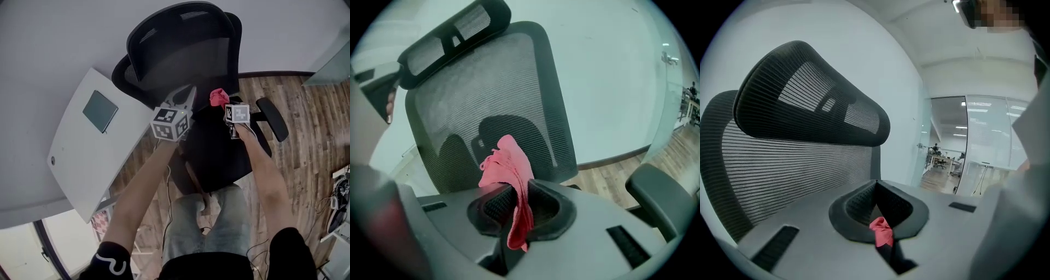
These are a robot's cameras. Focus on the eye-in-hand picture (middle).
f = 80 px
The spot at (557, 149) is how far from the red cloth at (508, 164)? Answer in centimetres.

12.6 centimetres.

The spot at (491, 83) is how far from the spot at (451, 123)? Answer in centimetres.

14.0 centimetres.

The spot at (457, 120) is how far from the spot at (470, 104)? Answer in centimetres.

5.1 centimetres.

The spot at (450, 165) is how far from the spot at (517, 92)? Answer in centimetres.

25.1 centimetres.

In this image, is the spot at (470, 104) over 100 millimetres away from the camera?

Yes.

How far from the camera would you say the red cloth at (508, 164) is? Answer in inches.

4.2 inches.

